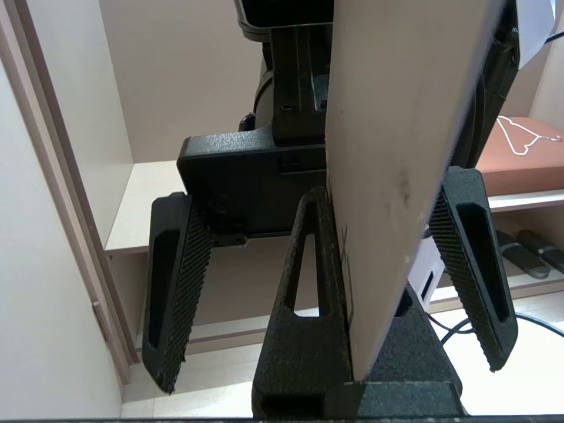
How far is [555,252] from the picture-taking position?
4.584ft

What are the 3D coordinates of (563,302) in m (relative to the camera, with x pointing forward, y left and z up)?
(1.302, -1.001, -0.324)

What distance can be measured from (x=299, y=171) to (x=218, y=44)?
1101 millimetres

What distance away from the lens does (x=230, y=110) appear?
49.46 inches

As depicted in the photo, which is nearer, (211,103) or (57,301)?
(57,301)

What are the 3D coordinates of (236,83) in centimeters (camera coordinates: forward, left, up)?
(121.3, 14.2, 40.4)

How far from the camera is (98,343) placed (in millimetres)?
912

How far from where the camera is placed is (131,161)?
1.261 metres

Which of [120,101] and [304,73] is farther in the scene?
[120,101]

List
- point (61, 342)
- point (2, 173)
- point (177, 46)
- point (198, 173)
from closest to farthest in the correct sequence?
1. point (198, 173)
2. point (2, 173)
3. point (61, 342)
4. point (177, 46)

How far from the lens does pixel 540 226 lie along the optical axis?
147.8 centimetres

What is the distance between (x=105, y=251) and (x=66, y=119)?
319 millimetres

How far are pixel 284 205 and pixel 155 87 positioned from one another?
1.127m

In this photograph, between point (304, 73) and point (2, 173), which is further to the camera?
point (2, 173)

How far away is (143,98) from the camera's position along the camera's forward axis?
1179mm

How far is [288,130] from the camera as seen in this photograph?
6.42 inches

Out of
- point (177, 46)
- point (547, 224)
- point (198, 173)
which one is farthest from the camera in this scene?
point (547, 224)

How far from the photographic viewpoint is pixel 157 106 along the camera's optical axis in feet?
3.942

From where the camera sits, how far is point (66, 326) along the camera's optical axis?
73.7cm

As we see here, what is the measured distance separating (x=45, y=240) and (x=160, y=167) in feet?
2.013

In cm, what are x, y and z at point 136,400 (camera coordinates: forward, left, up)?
(101.4, 38.6, -50.2)

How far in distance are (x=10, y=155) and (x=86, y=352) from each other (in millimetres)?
449

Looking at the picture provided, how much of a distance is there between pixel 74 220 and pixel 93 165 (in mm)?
144
